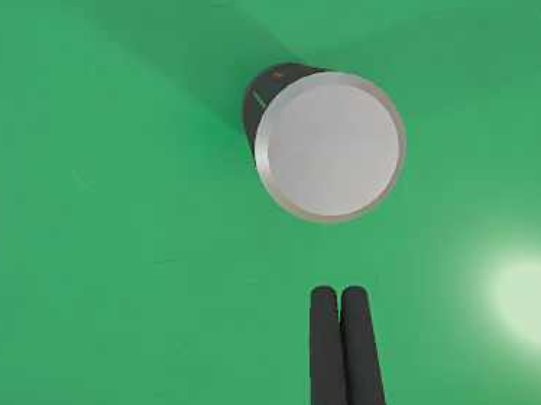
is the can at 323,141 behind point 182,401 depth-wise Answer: no
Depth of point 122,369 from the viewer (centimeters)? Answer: 35.0cm
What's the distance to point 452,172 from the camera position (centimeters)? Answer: 33.6cm
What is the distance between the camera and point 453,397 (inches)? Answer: 14.9in
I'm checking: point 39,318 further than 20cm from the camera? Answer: yes
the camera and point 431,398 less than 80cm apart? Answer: yes
